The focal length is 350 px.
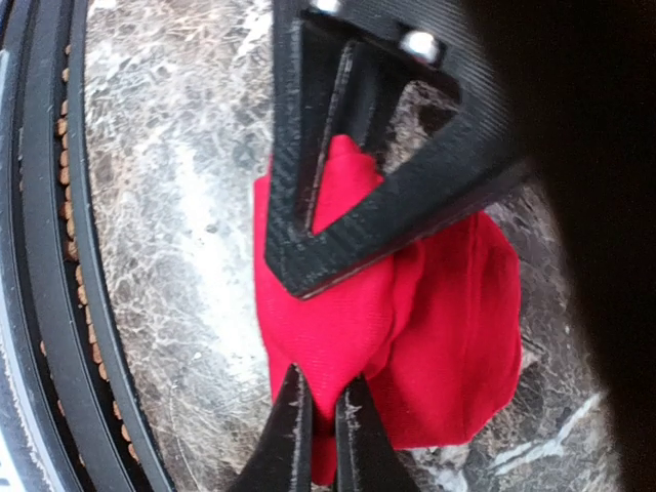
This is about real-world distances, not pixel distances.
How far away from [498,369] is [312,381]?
2.30 inches

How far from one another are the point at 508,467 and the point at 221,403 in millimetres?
103

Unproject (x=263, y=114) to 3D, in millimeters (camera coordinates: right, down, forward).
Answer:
(-18, -45, 113)

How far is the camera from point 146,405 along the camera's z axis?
0.10m

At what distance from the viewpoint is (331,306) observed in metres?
0.08

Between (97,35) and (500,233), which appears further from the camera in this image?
(97,35)

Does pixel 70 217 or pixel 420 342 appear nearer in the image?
pixel 420 342

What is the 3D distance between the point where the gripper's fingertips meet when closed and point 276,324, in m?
0.02

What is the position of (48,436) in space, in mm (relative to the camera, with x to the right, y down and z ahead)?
(-111, 78, 101)

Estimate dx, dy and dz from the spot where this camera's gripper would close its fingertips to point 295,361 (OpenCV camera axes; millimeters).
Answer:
(-6, -3, -2)

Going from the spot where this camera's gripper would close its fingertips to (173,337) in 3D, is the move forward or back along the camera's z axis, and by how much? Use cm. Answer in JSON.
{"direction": "forward", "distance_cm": 2.5}

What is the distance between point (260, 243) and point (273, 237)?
0.01 meters

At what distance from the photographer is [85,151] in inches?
4.54

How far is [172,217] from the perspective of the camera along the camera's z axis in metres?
0.11

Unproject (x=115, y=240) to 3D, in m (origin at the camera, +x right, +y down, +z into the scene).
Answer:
(-0.072, -0.002, 0.110)

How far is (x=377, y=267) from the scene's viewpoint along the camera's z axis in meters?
0.07

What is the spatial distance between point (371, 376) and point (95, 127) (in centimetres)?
13.4

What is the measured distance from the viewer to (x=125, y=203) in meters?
0.11

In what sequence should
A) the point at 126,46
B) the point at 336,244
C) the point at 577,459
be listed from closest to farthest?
1. the point at 336,244
2. the point at 577,459
3. the point at 126,46

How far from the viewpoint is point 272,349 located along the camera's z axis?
0.09m

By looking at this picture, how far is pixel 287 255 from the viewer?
0.263 feet

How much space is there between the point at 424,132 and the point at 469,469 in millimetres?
117

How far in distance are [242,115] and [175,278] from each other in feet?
0.20

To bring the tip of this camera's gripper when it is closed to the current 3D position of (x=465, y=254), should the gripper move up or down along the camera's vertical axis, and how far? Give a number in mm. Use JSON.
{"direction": "up", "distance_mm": 28}

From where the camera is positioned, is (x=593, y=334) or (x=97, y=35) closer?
(x=593, y=334)

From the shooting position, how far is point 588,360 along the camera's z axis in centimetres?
9.8

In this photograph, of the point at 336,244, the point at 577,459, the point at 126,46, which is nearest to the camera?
the point at 336,244
